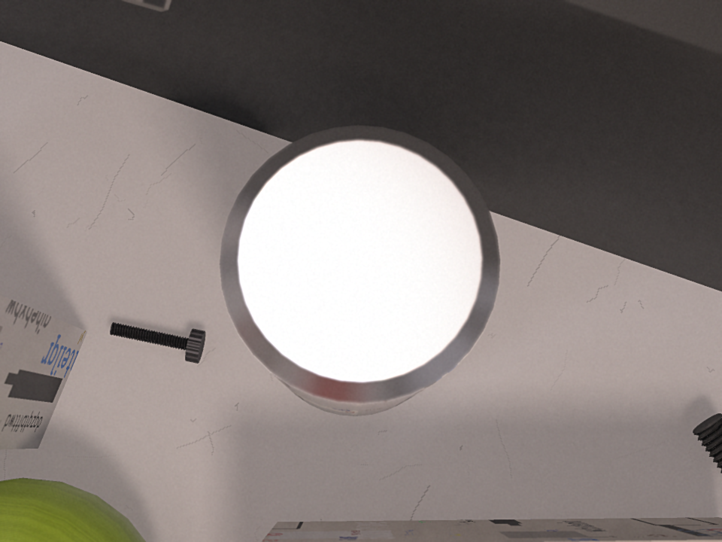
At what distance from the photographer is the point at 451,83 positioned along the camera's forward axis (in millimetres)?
261

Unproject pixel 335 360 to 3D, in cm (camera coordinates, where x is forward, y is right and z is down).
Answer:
(22.6, -0.5, 1.6)

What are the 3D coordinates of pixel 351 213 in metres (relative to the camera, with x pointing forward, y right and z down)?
(0.230, -0.002, -0.011)

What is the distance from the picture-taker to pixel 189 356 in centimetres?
35.2

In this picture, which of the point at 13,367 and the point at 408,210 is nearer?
the point at 408,210

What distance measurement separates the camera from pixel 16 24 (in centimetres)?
34.3

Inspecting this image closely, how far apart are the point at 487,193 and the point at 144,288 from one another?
10.4 centimetres

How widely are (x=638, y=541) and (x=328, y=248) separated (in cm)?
10.6

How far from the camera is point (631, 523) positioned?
0.332 m

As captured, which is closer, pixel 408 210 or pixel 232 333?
pixel 408 210

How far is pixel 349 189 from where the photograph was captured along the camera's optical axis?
23.0 cm

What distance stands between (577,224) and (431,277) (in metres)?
0.127

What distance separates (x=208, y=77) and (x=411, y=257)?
0.120 m

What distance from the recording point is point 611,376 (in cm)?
36.0

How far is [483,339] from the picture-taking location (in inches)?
14.23

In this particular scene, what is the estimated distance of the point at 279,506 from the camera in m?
0.354

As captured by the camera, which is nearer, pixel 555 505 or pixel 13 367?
pixel 13 367
